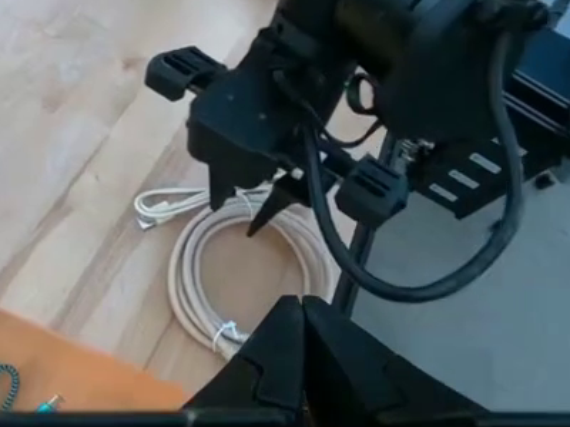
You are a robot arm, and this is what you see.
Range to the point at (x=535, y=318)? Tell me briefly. It's 161.1 cm away.
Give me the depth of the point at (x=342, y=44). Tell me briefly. Maybe 24.1 cm.
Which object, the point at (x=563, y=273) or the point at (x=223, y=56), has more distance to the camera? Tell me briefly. That's the point at (x=563, y=273).
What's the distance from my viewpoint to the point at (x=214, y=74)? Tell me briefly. The depth is 30.7 cm.
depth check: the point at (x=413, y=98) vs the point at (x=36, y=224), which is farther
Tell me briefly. The point at (x=36, y=224) is the more distant one.
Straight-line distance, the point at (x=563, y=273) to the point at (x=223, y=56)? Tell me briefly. That's roughly 173.5 cm.
